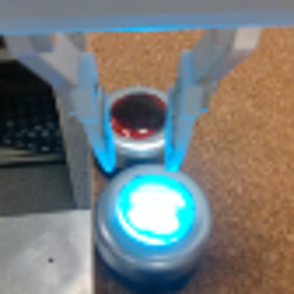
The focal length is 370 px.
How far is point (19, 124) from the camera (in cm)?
191.9
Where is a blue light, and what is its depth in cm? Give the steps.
Pixel: (155, 208)
Edge pixels: (117, 210), (194, 210)
Size in the image = 194 − 117 = 77 px
Physical size ≈ 4.3 cm
Depth = focal length × physical size ÷ size in the image = 370 × 4.3 ÷ 77 = 20.7 cm
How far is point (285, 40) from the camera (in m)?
0.39
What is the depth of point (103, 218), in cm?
20.3
